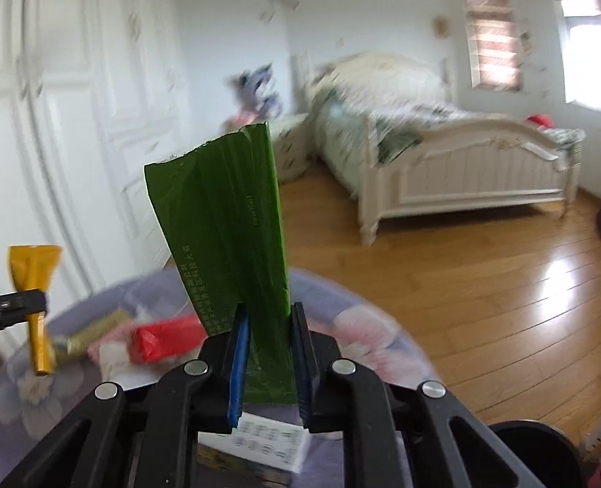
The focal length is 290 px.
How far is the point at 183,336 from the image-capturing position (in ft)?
0.728

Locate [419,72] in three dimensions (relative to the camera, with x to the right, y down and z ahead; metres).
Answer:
(1.521, -2.074, 2.942)

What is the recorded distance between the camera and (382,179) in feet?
4.766

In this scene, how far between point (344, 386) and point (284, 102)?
333.4cm

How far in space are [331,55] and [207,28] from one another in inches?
56.25

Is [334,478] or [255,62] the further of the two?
[255,62]

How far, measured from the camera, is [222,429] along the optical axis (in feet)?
0.202

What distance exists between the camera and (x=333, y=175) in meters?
2.744

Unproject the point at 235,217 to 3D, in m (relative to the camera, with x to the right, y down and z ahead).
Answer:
(-0.022, -0.009, 0.098)

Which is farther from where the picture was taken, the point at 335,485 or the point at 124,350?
the point at 124,350

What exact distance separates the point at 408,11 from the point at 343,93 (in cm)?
154.2

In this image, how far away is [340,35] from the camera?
9.051 ft

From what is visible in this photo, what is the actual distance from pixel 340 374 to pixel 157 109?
1.874 metres

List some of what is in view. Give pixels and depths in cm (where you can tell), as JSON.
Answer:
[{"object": "green wrapper", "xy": [225, 228], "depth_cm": 10.1}, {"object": "yellow pouch", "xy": [34, 267]}, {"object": "red packet", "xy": [167, 337], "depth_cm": 21.8}, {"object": "white carton", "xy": [263, 447]}]

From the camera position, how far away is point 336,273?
1.376 m

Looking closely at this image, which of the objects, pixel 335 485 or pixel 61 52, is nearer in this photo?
pixel 335 485

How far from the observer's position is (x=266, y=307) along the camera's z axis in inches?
4.32

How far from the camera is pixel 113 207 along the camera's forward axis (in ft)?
3.407
